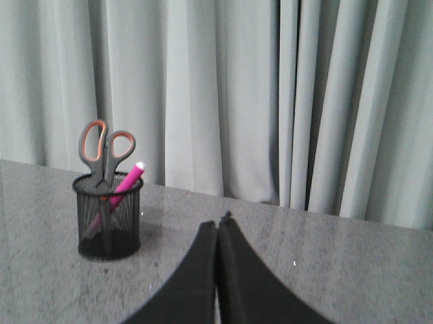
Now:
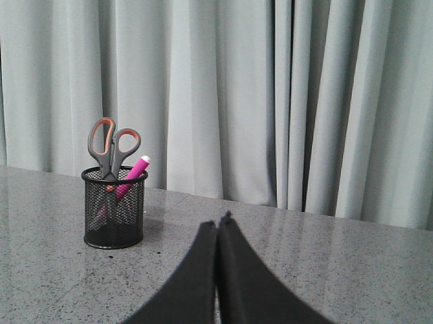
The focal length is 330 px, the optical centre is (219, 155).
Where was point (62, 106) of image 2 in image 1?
[55, 97]
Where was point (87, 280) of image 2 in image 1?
[81, 299]
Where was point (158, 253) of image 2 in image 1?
[156, 265]
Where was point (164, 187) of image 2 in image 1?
[162, 183]
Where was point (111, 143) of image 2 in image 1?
[104, 147]
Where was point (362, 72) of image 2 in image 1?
[372, 65]
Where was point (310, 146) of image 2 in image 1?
[315, 142]
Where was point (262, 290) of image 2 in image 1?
on the gripper
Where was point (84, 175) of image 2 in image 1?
[75, 185]
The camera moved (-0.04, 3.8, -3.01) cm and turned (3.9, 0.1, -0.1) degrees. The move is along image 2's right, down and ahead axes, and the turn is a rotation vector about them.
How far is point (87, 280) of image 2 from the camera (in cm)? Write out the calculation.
Same point in image 1: (81, 299)
Lens distortion: small
With the camera's turn undone = (81, 299) rotated by (-3.9, -0.1, 0.1) degrees = (75, 326)
Shift in y = 326 - 280 = 46 px
Pixels from centre = 326 - 155 = 171 px
Depth = (focal length * move down - pixels from centre * move ahead) / shift = (330 * 3.8 - 171 * (-3.01)) / 46 = (1254 - (-514.71)) / 46 = 1768.71 / 46 = 38.5 cm
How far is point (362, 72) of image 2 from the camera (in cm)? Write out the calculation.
Same point in image 1: (372, 65)
Lens distortion: small
With the camera's turn undone = (372, 65) rotated by (-3.9, -0.1, 0.1) degrees = (369, 89)
Shift in y = 89 - 72 = 17 px
Pixels from centre = 89 - 155 = -66 px
Depth = (focal length * move down - pixels from centre * move ahead) / shift = (330 * 3.8 - (-66) * (-3.01)) / 17 = (1254 - 198.66) / 17 = 1055.34 / 17 = 62.1 cm
